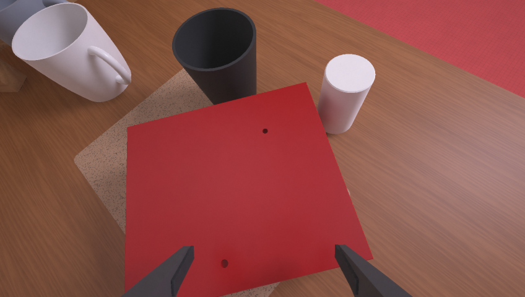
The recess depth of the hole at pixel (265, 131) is 0.5 centimetres.
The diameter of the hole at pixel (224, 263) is 0.6 centimetres.
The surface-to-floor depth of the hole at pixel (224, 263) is 0.3 centimetres.
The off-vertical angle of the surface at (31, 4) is 0 degrees.
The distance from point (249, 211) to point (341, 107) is 13.6 centimetres.
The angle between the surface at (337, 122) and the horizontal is 90 degrees.
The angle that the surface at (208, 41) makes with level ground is 83 degrees.
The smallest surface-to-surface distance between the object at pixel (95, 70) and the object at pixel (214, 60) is 9.7 centimetres.
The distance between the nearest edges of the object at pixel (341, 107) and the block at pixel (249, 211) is 1.7 centimetres.
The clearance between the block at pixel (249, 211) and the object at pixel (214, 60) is 2.2 centimetres.
